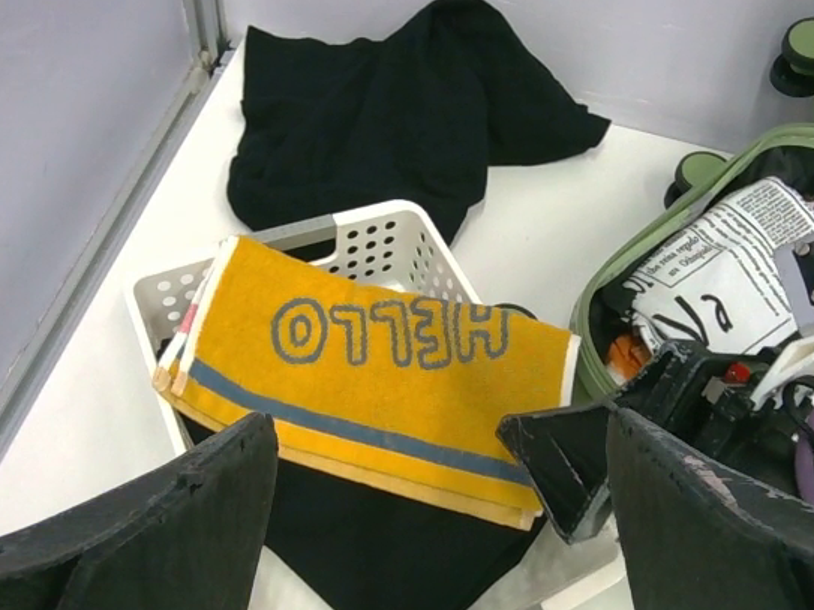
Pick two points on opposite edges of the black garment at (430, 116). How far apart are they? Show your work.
Physical size ~ 35.2 cm
Endpoints: (243, 105), (605, 128)
Size in pixels = sqrt((605 - 243)**2 + (128 - 105)**2) = 363 px
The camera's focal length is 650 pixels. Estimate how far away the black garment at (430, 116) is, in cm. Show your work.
Distance = focal length * physical size / size in pixels = 650 * 35.2 / 363 = 63.0 cm
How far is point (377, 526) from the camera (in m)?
0.393
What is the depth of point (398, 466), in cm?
40.3
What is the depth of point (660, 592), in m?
0.111
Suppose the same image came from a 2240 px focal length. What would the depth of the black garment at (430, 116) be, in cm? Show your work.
Distance = focal length * physical size / size in pixels = 2240 * 35.2 / 363 = 217.2 cm
